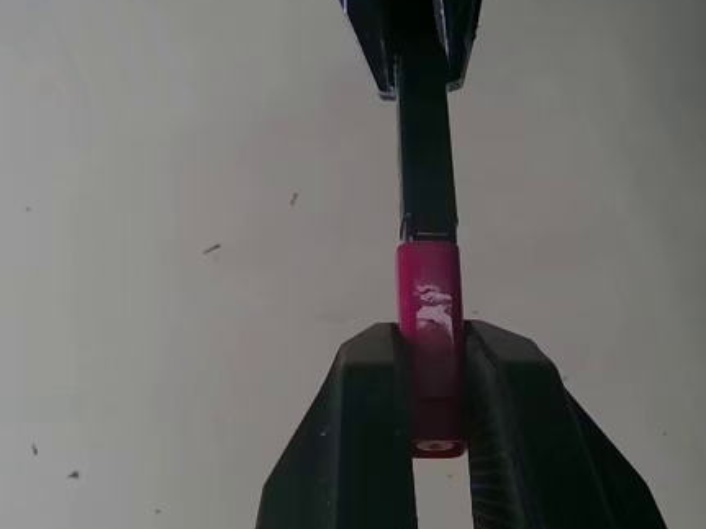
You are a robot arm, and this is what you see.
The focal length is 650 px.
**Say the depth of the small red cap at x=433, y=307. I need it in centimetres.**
9.5 centimetres

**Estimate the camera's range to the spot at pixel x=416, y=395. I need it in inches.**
3.5 inches

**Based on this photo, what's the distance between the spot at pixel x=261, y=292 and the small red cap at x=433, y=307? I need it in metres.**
0.117 metres

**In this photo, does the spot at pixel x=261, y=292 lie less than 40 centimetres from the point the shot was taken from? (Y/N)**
Y

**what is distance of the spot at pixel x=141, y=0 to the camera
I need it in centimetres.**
35.6 centimetres

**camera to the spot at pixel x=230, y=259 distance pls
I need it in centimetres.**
21.8 centimetres

